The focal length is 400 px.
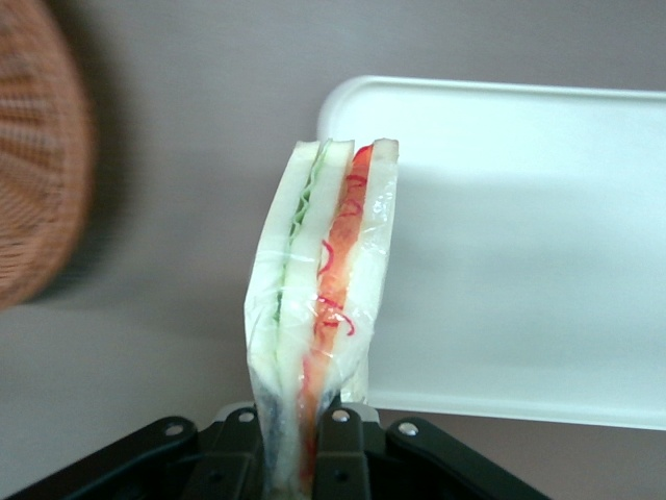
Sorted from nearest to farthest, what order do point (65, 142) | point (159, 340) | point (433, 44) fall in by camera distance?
point (65, 142) < point (433, 44) < point (159, 340)

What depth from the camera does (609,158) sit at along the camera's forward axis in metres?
0.28

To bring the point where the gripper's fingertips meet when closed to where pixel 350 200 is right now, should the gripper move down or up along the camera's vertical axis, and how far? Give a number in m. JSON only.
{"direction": "up", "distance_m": 0.073}

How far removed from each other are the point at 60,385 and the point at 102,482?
14.49 inches

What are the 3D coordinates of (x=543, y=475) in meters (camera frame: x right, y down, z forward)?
(0.200, 0.212, 0.386)

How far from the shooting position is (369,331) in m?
0.13

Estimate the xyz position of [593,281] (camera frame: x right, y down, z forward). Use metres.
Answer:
(0.200, 0.020, 0.312)

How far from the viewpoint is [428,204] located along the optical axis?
11.74 inches

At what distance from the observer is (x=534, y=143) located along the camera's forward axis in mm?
278

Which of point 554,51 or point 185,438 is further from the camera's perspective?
point 554,51

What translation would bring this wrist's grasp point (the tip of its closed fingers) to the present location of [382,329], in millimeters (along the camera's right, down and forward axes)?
(51, 10, 174)

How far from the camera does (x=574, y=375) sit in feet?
1.12

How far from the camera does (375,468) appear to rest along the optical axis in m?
0.11

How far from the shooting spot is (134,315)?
348 millimetres

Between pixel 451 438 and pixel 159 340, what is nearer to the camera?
pixel 451 438

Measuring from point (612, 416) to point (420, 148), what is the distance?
29.5cm

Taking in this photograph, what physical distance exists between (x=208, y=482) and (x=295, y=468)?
3.5 centimetres

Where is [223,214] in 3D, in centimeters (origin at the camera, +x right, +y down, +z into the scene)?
(-8.7, -3.2, 31.0)

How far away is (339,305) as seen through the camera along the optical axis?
130mm

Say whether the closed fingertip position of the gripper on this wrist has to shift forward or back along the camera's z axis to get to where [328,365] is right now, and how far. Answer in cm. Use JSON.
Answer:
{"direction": "back", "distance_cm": 4.0}

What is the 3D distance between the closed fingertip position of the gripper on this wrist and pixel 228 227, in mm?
182

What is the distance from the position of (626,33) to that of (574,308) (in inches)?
7.64

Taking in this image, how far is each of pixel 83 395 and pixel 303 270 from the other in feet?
1.19

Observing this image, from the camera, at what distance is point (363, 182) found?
0.16m

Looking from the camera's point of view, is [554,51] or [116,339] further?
[116,339]

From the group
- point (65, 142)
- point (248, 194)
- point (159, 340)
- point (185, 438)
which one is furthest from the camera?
point (159, 340)

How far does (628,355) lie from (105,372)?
459mm
